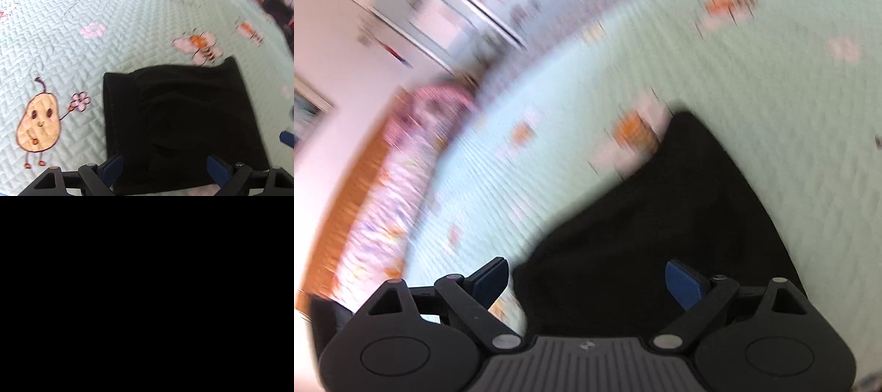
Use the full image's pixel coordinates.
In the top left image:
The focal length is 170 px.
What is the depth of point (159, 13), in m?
0.378
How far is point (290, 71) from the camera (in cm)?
51.7
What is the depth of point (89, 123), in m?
0.220
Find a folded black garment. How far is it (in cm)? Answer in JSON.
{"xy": [180, 125], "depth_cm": 22.0}
